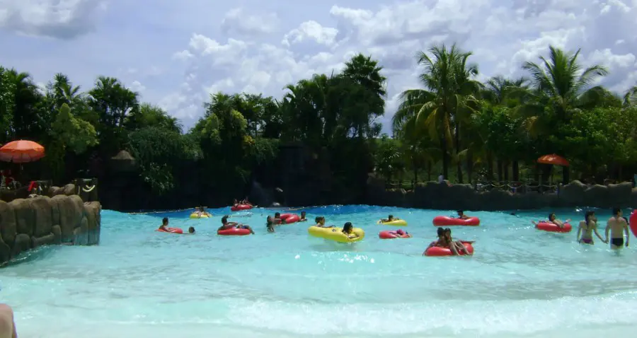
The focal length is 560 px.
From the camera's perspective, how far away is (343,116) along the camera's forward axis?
31234mm

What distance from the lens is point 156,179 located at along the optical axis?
88.0 feet

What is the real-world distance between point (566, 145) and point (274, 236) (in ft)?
43.2

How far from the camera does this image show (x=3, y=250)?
10.1 metres

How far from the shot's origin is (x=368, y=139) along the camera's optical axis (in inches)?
1270

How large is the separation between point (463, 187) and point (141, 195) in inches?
606

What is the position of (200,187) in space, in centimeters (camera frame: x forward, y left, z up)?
(2898, 607, -97)

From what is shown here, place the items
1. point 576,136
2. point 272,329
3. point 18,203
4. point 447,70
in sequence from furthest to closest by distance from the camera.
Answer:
point 447,70 → point 576,136 → point 18,203 → point 272,329

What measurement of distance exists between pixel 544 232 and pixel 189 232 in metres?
10.6

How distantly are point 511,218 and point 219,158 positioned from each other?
1496 cm

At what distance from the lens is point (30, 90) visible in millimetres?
24938

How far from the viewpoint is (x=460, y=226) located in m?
18.2

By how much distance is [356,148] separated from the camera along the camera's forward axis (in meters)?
31.7

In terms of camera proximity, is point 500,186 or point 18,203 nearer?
point 18,203

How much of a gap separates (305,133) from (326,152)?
194cm

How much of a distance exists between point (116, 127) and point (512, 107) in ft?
62.5

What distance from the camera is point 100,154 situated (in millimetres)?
26500

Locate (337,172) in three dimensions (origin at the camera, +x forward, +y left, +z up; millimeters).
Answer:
(31766, -1100, -180)

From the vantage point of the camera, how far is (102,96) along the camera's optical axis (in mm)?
26766

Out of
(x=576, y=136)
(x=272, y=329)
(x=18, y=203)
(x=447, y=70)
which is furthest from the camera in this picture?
(x=447, y=70)

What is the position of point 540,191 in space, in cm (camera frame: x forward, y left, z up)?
(2416, -953, -96)

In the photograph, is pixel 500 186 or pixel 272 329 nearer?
pixel 272 329

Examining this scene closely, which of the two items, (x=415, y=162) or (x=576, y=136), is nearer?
(x=576, y=136)
